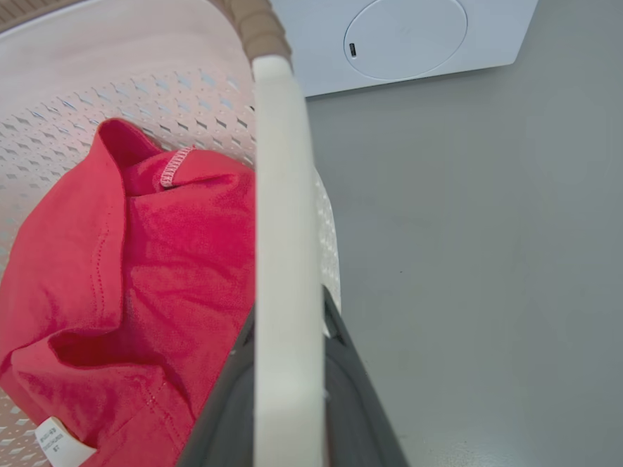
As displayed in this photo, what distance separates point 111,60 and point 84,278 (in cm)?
10.1

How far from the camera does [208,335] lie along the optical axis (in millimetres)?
155

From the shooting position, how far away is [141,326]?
15.9 centimetres

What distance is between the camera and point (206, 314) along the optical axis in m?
0.16

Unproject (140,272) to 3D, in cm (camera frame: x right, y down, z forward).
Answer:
(-8.3, 1.9, 16.3)

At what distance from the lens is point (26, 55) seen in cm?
13.0

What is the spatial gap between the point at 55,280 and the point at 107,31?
0.390ft

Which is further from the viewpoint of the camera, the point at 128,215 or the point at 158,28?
the point at 128,215

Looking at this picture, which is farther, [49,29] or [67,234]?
[67,234]

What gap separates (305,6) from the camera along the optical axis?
17.5cm

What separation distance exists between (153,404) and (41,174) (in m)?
0.15

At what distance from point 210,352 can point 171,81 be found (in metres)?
0.12

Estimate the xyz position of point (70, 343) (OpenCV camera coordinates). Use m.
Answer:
(-0.114, 0.053, 0.155)

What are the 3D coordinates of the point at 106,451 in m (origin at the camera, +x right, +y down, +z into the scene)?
(-0.095, 0.102, 0.151)

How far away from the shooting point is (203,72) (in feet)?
0.44

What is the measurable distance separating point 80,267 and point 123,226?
31 mm

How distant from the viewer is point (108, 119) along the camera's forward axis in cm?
16.1

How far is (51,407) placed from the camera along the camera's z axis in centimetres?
14.8

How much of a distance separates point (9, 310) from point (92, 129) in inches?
4.08

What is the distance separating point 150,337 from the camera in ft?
0.52
